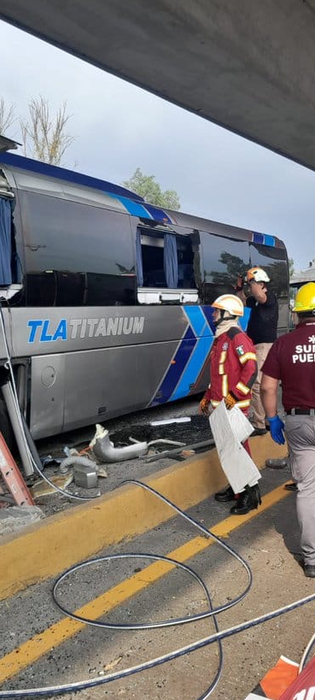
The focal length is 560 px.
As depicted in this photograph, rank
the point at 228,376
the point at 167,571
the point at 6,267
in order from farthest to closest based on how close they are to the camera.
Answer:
the point at 6,267, the point at 228,376, the point at 167,571

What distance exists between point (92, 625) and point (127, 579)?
51cm

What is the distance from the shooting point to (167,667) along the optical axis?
8.64 feet

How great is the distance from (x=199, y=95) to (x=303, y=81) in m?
1.13

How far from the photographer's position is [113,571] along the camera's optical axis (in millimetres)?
3556

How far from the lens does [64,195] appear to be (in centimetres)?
653

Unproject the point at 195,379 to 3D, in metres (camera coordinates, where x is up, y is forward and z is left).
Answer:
(-0.49, 9.23, -0.64)

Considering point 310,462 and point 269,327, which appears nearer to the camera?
point 310,462

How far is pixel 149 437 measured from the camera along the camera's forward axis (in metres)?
7.42

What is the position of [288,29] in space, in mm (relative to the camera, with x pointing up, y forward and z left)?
(3189, 5508, -1309)

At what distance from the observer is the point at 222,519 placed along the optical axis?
14.6ft

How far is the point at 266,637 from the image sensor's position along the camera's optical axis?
113 inches

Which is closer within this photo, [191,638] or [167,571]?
[191,638]

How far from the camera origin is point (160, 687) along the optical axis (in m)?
2.49

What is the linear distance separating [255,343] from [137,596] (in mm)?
4545

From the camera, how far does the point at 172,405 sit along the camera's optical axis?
992cm

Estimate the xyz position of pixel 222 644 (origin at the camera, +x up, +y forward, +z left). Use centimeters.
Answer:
(-147, 282, -33)

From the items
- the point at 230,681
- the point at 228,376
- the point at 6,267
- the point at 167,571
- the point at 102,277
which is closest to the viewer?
the point at 230,681

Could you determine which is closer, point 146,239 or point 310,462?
point 310,462

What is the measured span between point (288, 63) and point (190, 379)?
4.88 m

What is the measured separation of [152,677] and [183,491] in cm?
220

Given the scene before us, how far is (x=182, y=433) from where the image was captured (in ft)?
24.7

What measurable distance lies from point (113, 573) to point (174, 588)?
0.42 metres
